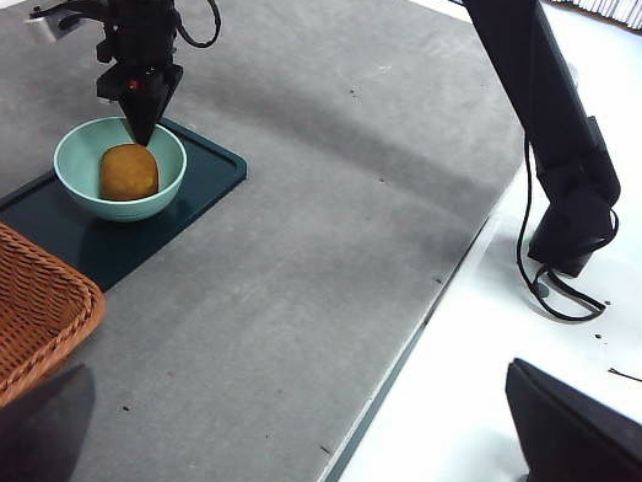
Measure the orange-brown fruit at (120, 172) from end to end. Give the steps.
True size ≈ 5.4 cm
Edge pixels: (100, 172), (157, 172)
Size in the image = 157 − 100 = 57 px
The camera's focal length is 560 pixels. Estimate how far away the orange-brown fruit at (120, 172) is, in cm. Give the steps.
Distance = focal length × true size ÷ size in the image = 560 × 5.4 ÷ 57 = 53.1 cm
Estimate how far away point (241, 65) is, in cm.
81.6
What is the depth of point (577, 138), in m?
0.502
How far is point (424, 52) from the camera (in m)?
0.912
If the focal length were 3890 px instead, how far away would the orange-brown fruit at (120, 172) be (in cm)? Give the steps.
Distance = focal length × true size ÷ size in the image = 3890 × 5.4 ÷ 57 = 368.5 cm
